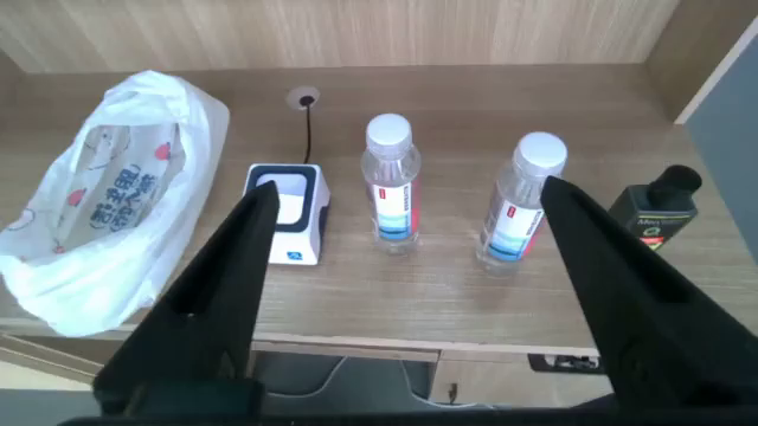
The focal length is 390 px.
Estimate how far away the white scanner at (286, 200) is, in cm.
50.1
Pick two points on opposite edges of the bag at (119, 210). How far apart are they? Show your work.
Actual size ≈ 35.2 cm
Edges: (40, 317), (207, 93)
Size in the image = √((207 − 40)² + (317 − 93)²) = 279 px
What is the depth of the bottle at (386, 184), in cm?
39.0
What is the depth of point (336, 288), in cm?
47.7
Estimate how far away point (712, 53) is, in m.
0.52
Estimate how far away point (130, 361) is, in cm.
6.9
